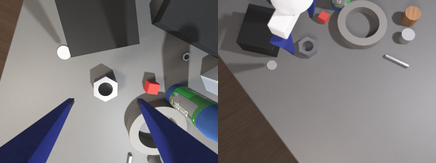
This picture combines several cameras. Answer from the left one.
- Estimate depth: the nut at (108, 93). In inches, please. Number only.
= 8.5
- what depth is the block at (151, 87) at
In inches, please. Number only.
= 8.3
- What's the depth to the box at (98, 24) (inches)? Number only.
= 5.9
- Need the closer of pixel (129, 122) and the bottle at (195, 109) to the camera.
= bottle at (195, 109)
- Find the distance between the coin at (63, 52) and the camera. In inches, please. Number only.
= 7.9
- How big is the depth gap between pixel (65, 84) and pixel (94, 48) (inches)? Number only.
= 2.4
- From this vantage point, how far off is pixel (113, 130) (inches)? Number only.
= 10.1
